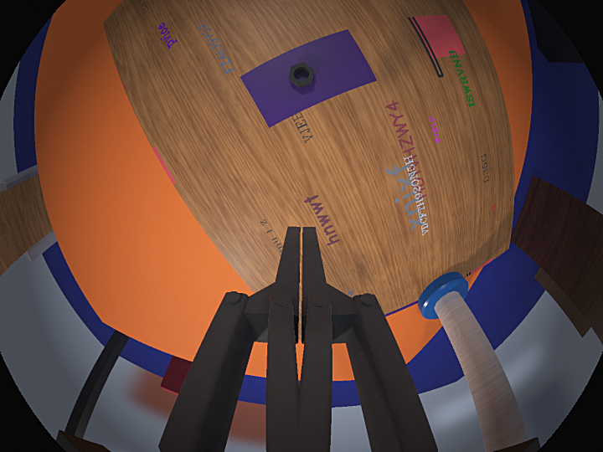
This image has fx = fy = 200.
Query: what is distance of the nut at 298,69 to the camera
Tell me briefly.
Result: Maybe 13.5 cm.
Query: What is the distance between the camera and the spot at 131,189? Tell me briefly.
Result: Somewhere near 18.9 cm.
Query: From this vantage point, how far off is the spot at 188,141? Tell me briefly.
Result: I'd estimate 16.7 cm.
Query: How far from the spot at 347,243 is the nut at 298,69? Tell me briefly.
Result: They're about 17.9 cm apart.
